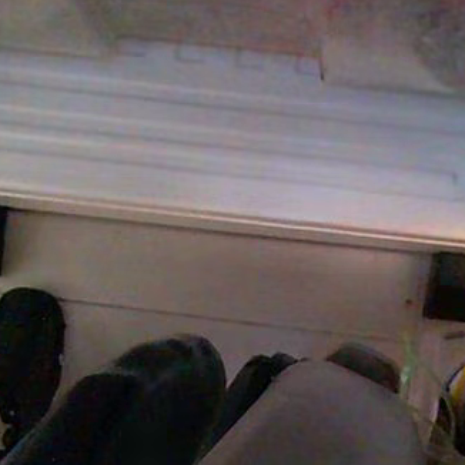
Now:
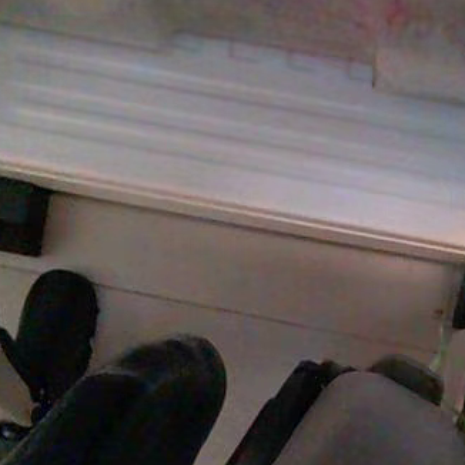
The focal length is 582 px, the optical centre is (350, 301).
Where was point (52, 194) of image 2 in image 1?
[8, 212]
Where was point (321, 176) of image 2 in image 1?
[279, 174]
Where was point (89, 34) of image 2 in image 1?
[29, 46]
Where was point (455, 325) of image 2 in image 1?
[426, 314]
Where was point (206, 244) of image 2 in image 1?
[170, 251]
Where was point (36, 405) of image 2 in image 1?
[7, 427]
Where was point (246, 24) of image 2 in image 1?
[187, 26]
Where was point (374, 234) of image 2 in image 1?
[336, 229]
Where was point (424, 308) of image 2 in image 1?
[394, 300]
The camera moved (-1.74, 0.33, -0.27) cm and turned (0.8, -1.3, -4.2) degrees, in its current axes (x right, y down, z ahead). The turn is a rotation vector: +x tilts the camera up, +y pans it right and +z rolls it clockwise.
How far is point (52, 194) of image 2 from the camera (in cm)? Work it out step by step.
Match in image 1: (8, 212)
Lens distortion: small
With the camera's turn undone = (8, 212) rotated by (-0.8, 1.3, 4.2) degrees = (33, 197)
Shift in x = 33 − 52 = -19 px
Pixels from centre = 33 − 350 = -317 px
Depth = (focal length × move right − pixels from centre × move ahead) / shift = (582 × (-1.74) − (-317) × (-0.27)) / (-19) = (-1012.68 − 85.59) / (-19) = -1098.27 / (-19) = 57.8 cm
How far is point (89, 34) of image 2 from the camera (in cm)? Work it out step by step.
Match in image 1: (29, 46)
Lens distortion: small
With the camera's turn undone = (29, 46) rotated by (-0.8, 1.3, 4.2) degrees = (67, 37)
Shift in x = 67 − 89 = -22 px
Pixels from centre = 67 − 350 = -283 px
Depth = (focal length × move right − pixels from centre × move ahead) / shift = (582 × (-1.74) − (-283) × (-0.27)) / (-22) = (-1012.68 − 76.41) / (-22) = -1089.09 / (-22) = 49.5 cm
